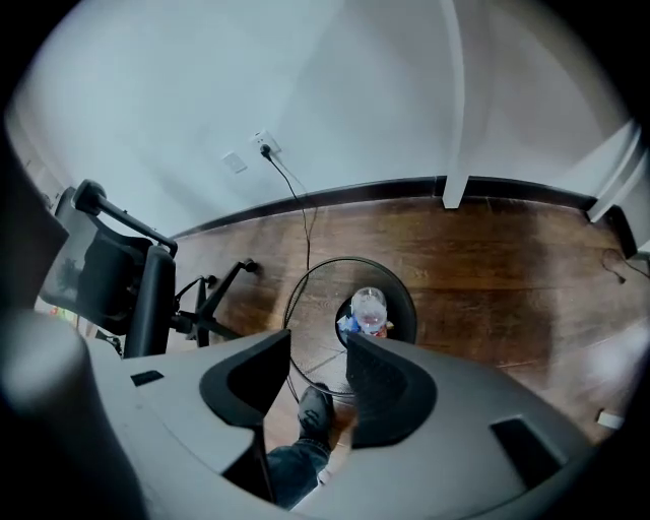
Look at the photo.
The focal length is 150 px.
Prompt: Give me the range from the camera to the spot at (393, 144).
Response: It's roughly 0.371m from the lens.

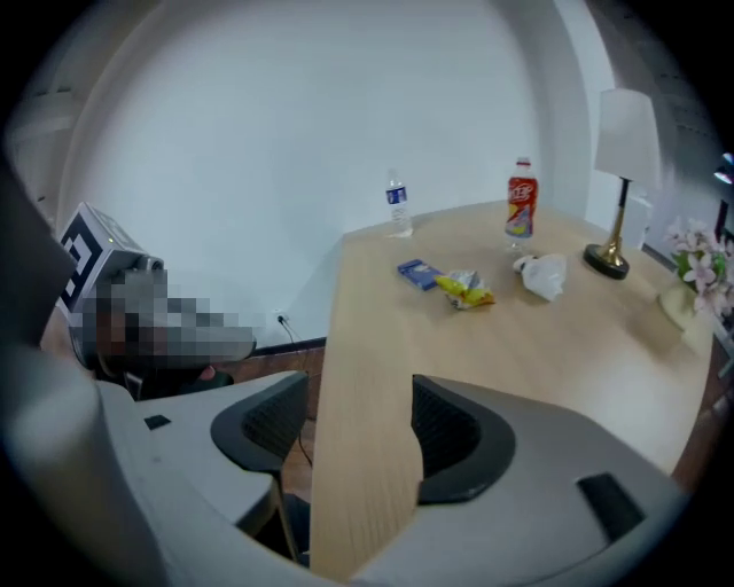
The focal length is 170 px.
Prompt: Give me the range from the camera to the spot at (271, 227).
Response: It's roughly 0.740m from the lens.

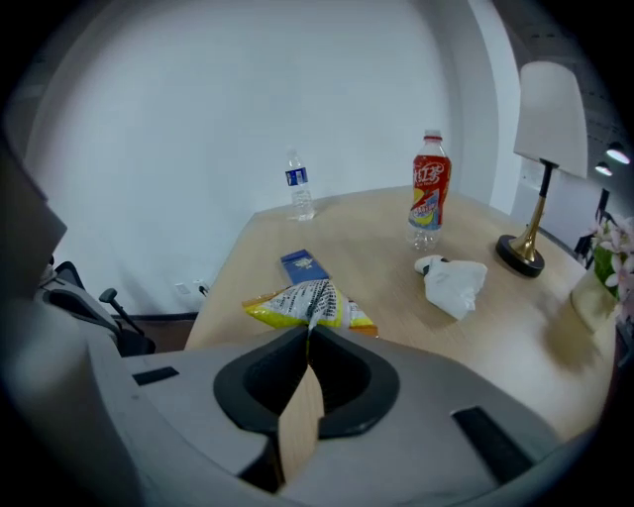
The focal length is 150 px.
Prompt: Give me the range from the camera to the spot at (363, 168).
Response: It's roughly 0.634m from the lens.

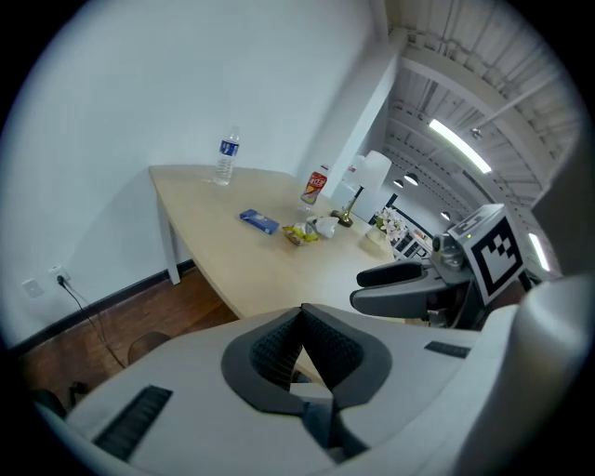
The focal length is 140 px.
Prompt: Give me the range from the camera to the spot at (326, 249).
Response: It's roughly 0.432m from the lens.

